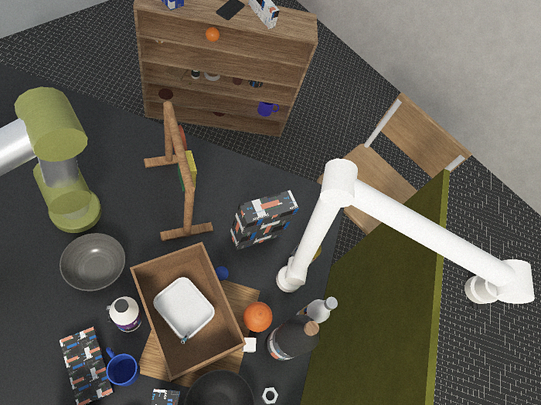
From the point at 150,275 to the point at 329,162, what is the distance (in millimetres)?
670

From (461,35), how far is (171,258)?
7.946 feet

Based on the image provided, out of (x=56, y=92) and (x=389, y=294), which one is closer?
(x=56, y=92)

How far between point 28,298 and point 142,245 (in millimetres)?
317

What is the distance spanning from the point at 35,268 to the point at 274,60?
1493 mm

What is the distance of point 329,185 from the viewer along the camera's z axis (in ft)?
2.185

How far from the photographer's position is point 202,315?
1.094 meters

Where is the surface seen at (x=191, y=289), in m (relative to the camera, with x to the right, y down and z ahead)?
(-0.231, 0.255, 1.120)

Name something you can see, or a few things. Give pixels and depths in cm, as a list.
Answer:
- bowl [92,261]: 109.8 cm
- mug [122,369]: 99.1 cm
- box [86,367]: 94.3 cm

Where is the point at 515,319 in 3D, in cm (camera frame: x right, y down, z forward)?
(151.0, 72.2, 235.2)

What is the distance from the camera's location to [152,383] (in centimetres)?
99.4

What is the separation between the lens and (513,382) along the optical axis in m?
2.162

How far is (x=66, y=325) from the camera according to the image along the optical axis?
1013 millimetres

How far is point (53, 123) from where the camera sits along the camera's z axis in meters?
0.772

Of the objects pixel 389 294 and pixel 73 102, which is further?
pixel 73 102

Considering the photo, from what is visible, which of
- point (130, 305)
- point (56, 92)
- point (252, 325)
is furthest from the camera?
point (252, 325)

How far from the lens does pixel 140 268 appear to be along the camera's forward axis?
40.23 inches

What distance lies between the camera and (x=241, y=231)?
1102 mm
